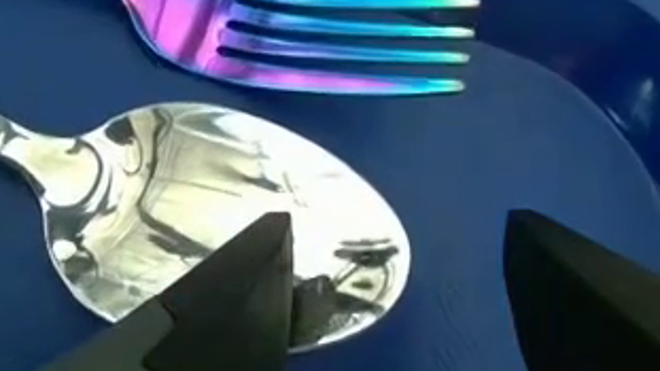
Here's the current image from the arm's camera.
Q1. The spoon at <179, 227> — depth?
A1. It's 4.6 inches away.

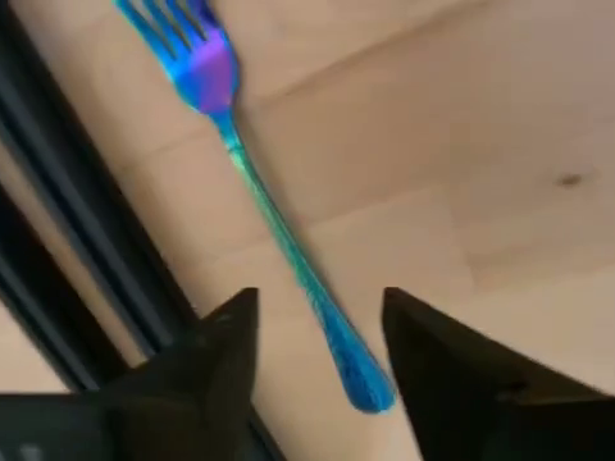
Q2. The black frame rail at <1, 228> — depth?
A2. It's 6.4 inches away.

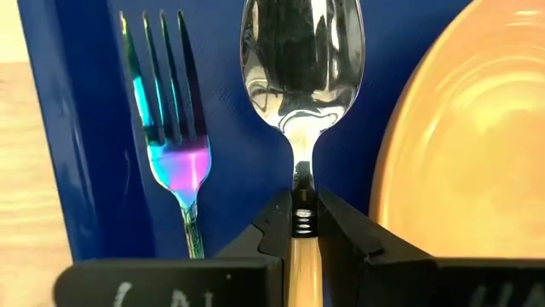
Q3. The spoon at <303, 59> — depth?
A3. It's 3.6 inches away.

